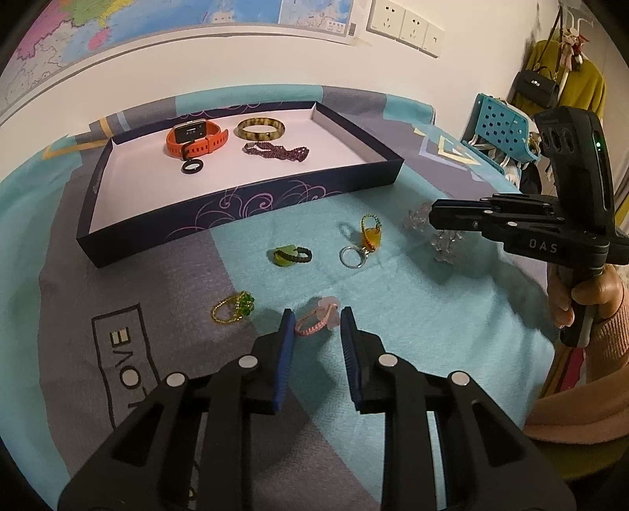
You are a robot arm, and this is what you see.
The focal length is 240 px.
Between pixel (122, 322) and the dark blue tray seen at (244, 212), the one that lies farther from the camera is the dark blue tray seen at (244, 212).
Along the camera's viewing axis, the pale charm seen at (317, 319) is 13.5cm out.
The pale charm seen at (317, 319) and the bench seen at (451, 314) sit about 9.9cm from each other.
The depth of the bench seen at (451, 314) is 15.2cm.
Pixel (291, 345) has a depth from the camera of 10.2cm.
